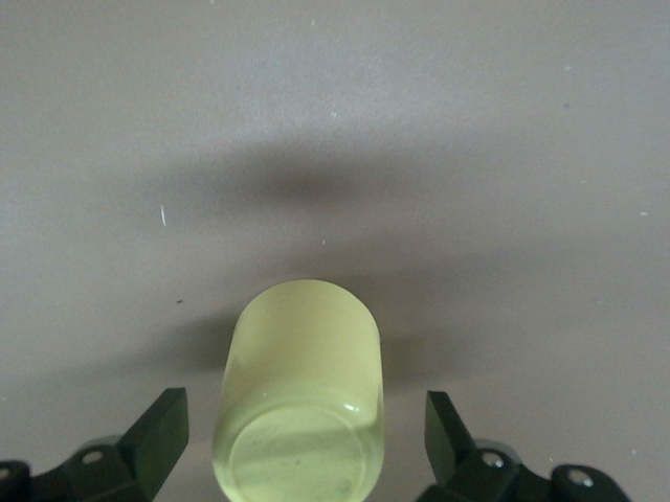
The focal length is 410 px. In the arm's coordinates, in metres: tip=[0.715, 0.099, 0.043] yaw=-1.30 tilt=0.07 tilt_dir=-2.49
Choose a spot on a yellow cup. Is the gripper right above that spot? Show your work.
Yellow cup: at (298, 436)
Spot straight below the gripper: (310, 399)
Gap right in the picture ≈ -0.003 m
Gap up in the picture ≈ 0.012 m (measured in the arm's xy plane; from this camera angle, the point appears below the landing spot)
Picture right, in the arm's axes = (cos(yaw), sin(yaw)) = (cos(-1.30), sin(-1.30)) = (0.267, -0.964)
Picture up, in the arm's axes = (-sin(yaw), cos(yaw)) = (0.964, 0.267)
Move = gap right × picture right + gap up × picture up = -0.003 × (0.267, -0.964) + 0.012 × (0.964, 0.267) = (0.011, 0.006) m
New position = tip + move = (0.715, 0.099) + (0.011, 0.006) = (0.726, 0.105) m
Distance to move = √(0.011² + 0.006²) = 0.013 m
Lined up (within 0.02 m)? 0.013 < 0.02, so yes
